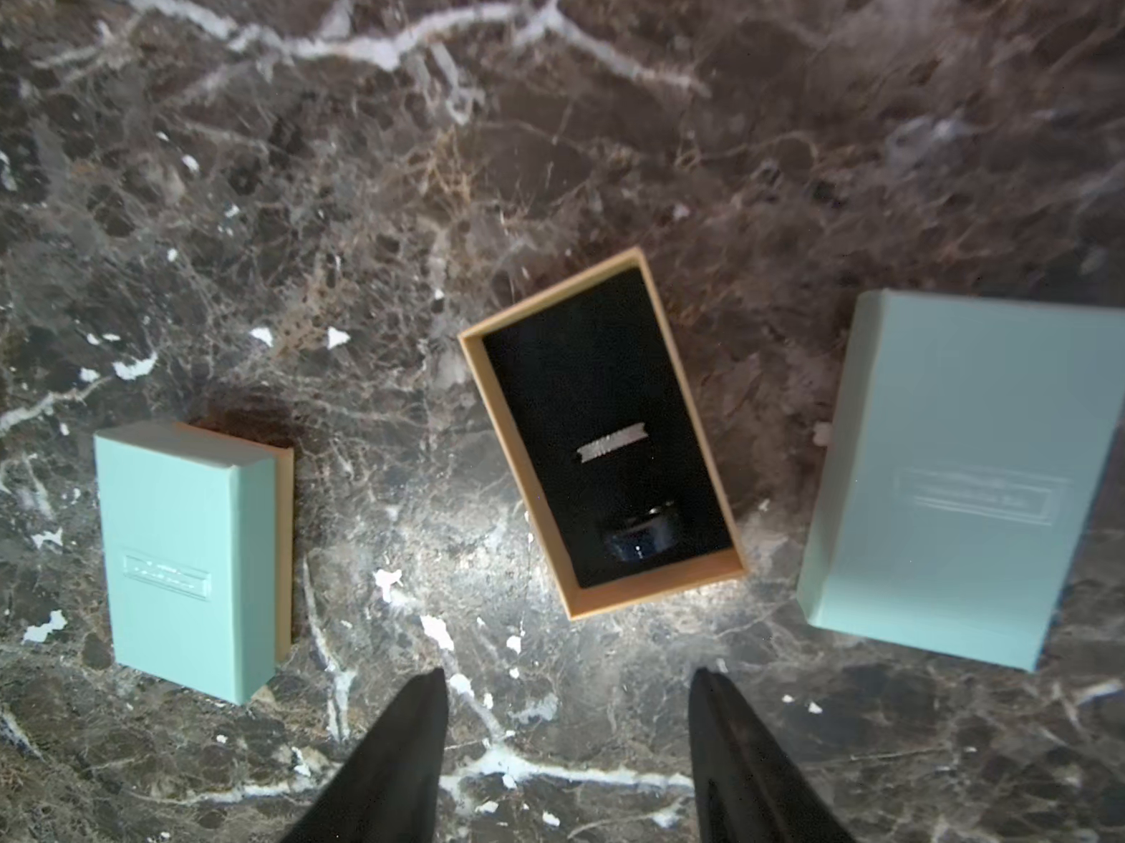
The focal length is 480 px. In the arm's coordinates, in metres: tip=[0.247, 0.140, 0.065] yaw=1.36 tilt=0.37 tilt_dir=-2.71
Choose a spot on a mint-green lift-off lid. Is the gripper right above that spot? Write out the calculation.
Mint-green lift-off lid: at (969, 484)
Spot straight below the gripper: (597, 600)
Offset right in the picture ≈ 0.085 m
Offset up in the picture ≈ 0.036 m
Picture right, in the arm's axes = (cos(yaw), sin(yaw)) = (cos(1.36), sin(1.36)) = (0.209, 0.978)
Picture up, in the arm's axes = (-sin(yaw), cos(yaw)) = (-0.978, 0.209)
Move = offset right × picture right + offset up × picture up = 0.085 × (0.209, 0.978) + 0.036 × (-0.978, 0.209) = (-0.017, 0.091) m
New position = tip + move = (0.247, 0.140) + (-0.017, 0.091) = (0.230, 0.231) m
Distance to move = √((-0.017)² + 0.091²) = 0.093 m
Lined up (within 0.02 m)? 0.093 ≥ 0.02, so no
